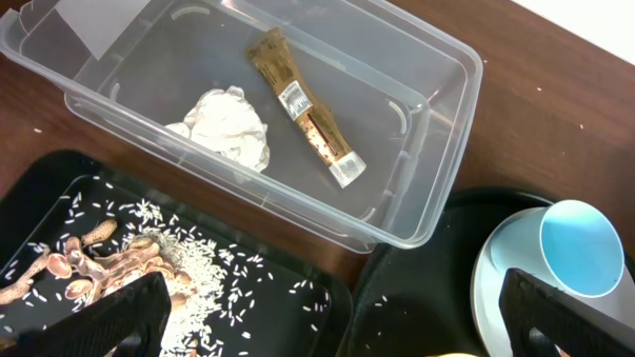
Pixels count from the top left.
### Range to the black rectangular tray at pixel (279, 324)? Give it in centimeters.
From the lens, the black rectangular tray at pixel (279, 324) is about 29.3 cm away.

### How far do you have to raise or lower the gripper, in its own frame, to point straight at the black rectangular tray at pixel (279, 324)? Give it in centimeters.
In the wrist view, the vertical jog that puts the tool tip in line with the black rectangular tray at pixel (279, 324) is 17.8 cm down.

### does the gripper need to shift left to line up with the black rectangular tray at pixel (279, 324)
Yep.

